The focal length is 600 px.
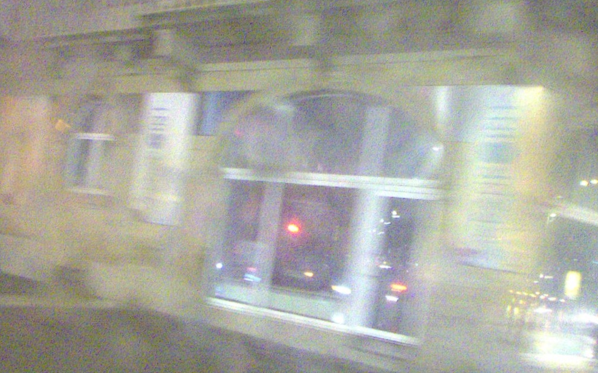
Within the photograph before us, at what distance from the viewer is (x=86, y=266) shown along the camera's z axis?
11147mm

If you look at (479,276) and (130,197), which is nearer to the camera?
(479,276)

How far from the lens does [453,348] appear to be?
7454mm

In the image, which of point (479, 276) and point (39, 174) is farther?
point (39, 174)

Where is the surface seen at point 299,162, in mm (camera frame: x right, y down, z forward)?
(-10, -339, 9291)

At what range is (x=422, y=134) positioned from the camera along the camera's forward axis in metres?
8.37

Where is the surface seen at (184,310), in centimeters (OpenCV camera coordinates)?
(-191, 198, 969)

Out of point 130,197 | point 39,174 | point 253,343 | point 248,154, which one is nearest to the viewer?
point 253,343

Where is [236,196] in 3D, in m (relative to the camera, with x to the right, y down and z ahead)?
(-1.07, 0.17, 10.18)

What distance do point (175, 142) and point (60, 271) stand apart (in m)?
3.63

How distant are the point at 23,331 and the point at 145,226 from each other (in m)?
3.77

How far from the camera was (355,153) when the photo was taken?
8.83m

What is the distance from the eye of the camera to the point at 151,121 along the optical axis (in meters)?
10.7

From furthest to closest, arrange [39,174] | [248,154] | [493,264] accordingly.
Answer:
1. [39,174]
2. [248,154]
3. [493,264]

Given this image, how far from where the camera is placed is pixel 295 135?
9377mm

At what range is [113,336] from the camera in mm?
7269

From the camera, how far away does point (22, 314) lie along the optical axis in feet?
25.3

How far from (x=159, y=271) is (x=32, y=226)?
360 cm

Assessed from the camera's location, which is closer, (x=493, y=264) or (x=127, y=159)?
(x=493, y=264)

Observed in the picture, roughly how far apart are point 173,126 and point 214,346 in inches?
167

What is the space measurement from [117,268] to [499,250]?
21.7 ft

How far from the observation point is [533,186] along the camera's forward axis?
25.0 ft

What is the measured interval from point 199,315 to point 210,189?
2.00 meters
